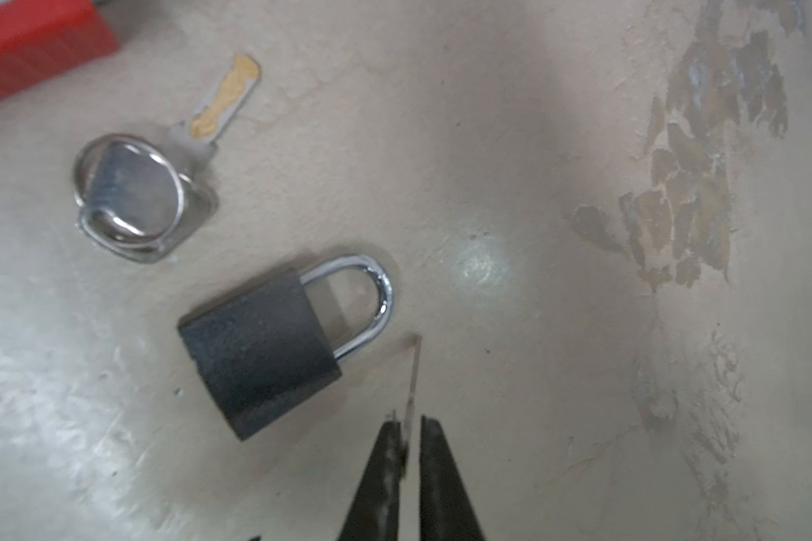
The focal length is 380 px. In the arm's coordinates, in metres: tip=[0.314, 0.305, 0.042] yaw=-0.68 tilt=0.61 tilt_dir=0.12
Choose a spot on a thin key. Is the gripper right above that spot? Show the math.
Thin key: pixel (412, 377)
Spot straight below the gripper: (370, 402)
Gap right in the image ≈ 0.014 m
Gap up in the image ≈ 0.005 m
Image right, in the arm's axes = (cos(yaw), sin(yaw)) = (cos(-0.68), sin(-0.68)) = (0.778, -0.629)
Image up, in the arm's axes = (-sin(yaw), cos(yaw)) = (0.629, 0.778)
Move = gap right · image right + gap up · image up = 0.014 · (0.778, -0.629) + 0.005 · (0.629, 0.778) = (0.014, -0.005) m
New position = tip + move = (0.314, 0.305) + (0.014, -0.005) = (0.328, 0.300) m
Distance to move = √(0.014² + (-0.005)²) = 0.015 m
Lined up (within 0.02 m)? 0.015 < 0.02, so yes
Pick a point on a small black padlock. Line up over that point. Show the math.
Small black padlock: pixel (261, 349)
Spot straight below the gripper: (370, 402)
Gap right in the image ≈ -0.032 m
Gap up in the image ≈ 0.025 m
Image right, in the arm's axes = (cos(yaw), sin(yaw)) = (cos(-0.68), sin(-0.68)) = (0.778, -0.629)
Image up, in the arm's axes = (-sin(yaw), cos(yaw)) = (0.629, 0.778)
Move = gap right · image right + gap up · image up = -0.032 · (0.778, -0.629) + 0.025 · (0.629, 0.778) = (-0.009, 0.040) m
New position = tip + move = (0.314, 0.305) + (-0.009, 0.040) = (0.305, 0.345) m
Distance to move = √((-0.009)² + 0.040²) = 0.041 m
Lined up before the move (within 0.02 m)? 0.041 ≥ 0.02, so no
